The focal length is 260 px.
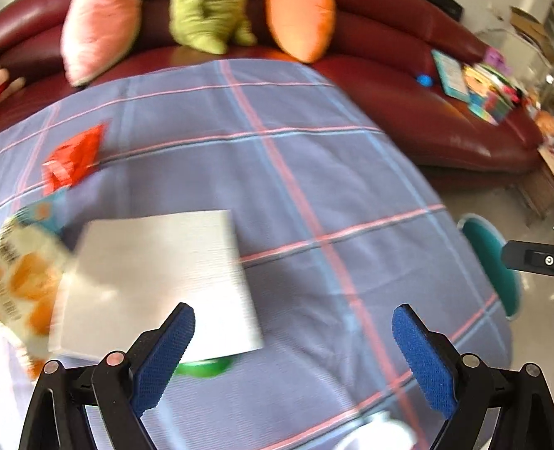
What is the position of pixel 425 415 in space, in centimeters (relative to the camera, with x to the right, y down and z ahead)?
(12.9, 16.7, 14.9)

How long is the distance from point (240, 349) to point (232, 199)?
5.70 inches

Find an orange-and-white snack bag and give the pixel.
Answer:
(16,284)

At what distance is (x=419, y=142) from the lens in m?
0.614

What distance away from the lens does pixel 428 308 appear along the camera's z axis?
210 millimetres

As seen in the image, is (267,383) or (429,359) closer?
(429,359)

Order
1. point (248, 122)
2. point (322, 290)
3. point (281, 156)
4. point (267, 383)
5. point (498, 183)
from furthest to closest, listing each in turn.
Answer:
point (498, 183) → point (248, 122) → point (281, 156) → point (322, 290) → point (267, 383)

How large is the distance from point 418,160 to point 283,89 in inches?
18.91

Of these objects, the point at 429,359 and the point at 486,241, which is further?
the point at 486,241

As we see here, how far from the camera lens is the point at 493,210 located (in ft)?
3.865

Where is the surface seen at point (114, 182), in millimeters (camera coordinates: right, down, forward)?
(-174, -47, 230)

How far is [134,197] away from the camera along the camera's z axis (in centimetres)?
22.5

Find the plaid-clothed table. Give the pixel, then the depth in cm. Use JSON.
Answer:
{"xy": [299, 184], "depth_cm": 26.9}

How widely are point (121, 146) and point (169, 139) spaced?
0.064m

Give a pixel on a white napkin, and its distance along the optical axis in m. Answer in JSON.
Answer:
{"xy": [154, 284], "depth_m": 0.172}

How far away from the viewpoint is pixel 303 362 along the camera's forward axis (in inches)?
6.67

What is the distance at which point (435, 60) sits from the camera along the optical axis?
3.081 feet

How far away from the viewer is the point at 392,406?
154 mm

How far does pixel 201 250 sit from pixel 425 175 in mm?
821

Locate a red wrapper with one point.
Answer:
(75,163)

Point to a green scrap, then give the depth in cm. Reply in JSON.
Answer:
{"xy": [204, 368], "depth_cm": 14.6}

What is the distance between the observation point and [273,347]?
173mm
